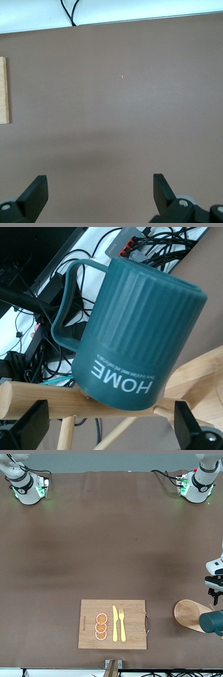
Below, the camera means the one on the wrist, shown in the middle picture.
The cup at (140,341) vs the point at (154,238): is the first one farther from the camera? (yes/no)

No

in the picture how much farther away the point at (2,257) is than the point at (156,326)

40.5 centimetres

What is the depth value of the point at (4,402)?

14.5 centimetres

